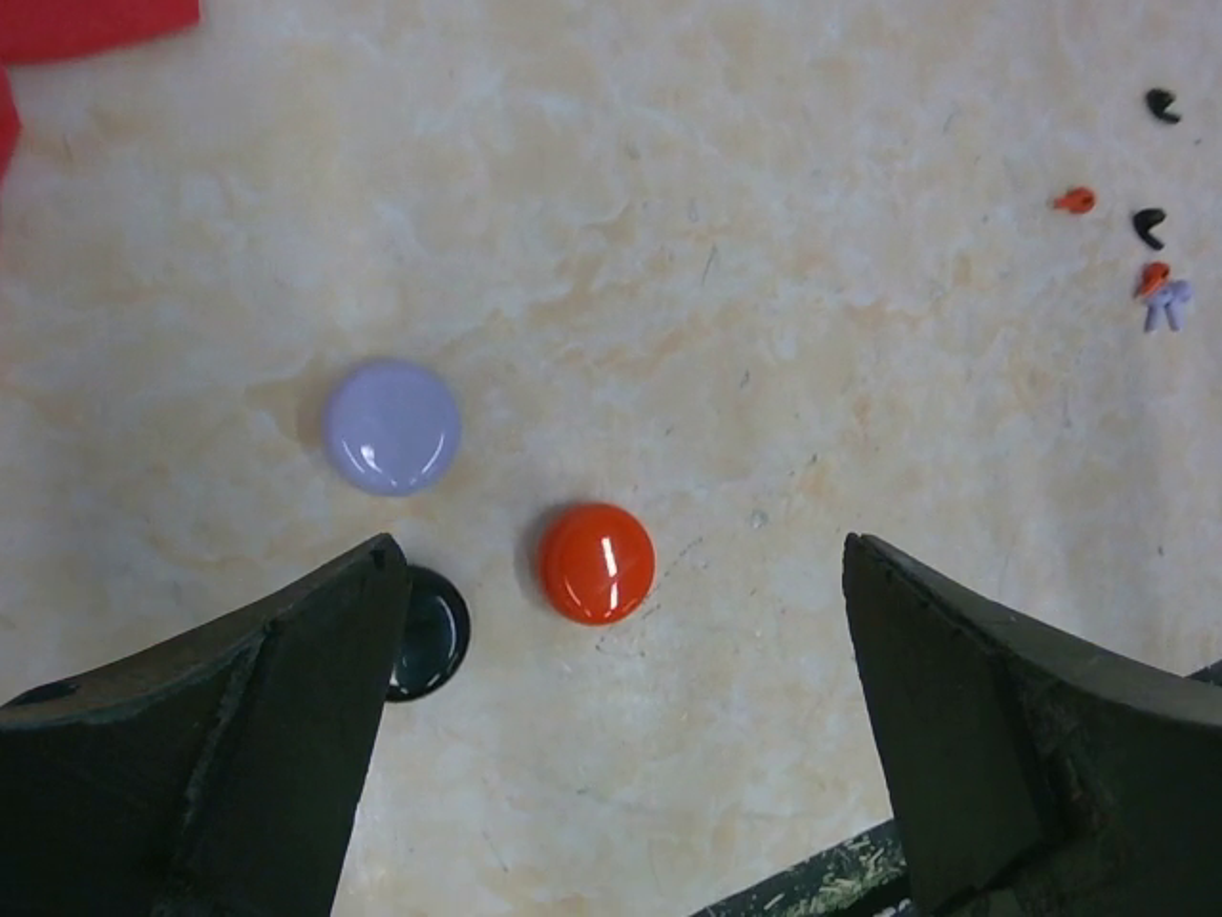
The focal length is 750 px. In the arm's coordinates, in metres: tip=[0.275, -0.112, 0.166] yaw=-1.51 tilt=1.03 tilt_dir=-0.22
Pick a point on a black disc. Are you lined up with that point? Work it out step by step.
Black disc: pixel (434, 640)
Spot straight below the gripper: (465, 547)
Error right in the image ≈ -0.015 m
Error up in the image ≈ -0.032 m
Image right, in the arm's axes = (cos(yaw), sin(yaw)) = (cos(-1.51), sin(-1.51)) = (0.061, -0.998)
Image up, in the arm's axes = (-sin(yaw), cos(yaw)) = (0.998, 0.061)
Move = error right × image right + error up × image up = -0.015 × (0.061, -0.998) + (-0.032) × (0.998, 0.061) = (-0.033, 0.013) m
New position = tip + move = (0.275, -0.112) + (-0.033, 0.013) = (0.242, -0.099) m
Distance to move = √((-0.033)² + 0.013²) = 0.035 m
Lined up (within 0.02 m)? 0.035 ≥ 0.02, so no
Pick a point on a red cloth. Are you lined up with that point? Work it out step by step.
Red cloth: pixel (69, 33)
Spot straight below the gripper: (465, 547)
Error right in the image ≈ -0.135 m
Error up in the image ≈ 0.167 m
Image right, in the arm's axes = (cos(yaw), sin(yaw)) = (cos(-1.51), sin(-1.51)) = (0.061, -0.998)
Image up, in the arm's axes = (-sin(yaw), cos(yaw)) = (0.998, 0.061)
Move = error right × image right + error up × image up = -0.135 × (0.061, -0.998) + 0.167 × (0.998, 0.061) = (0.158, 0.145) m
New position = tip + move = (0.275, -0.112) + (0.158, 0.145) = (0.433, 0.033) m
Distance to move = √(0.158² + 0.145²) = 0.214 m
Lined up (within 0.02 m)? 0.214 ≥ 0.02, so no
